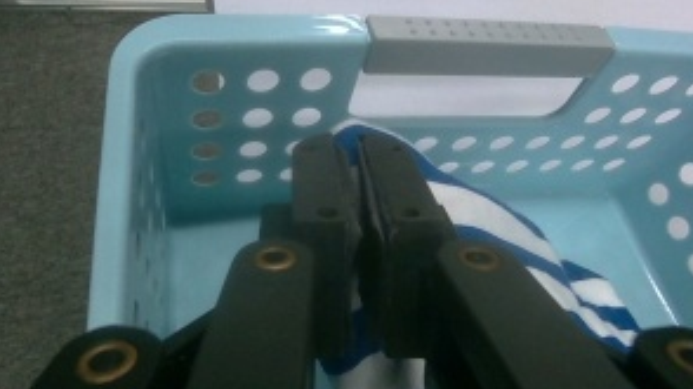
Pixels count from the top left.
Of the grey handle @ [486, 48] and the striped fabric @ [491, 222], which is a longer way from the camera? Answer in a sentence.

Between the grey handle @ [486, 48] and the striped fabric @ [491, 222], the object deeper in the scene is the grey handle.

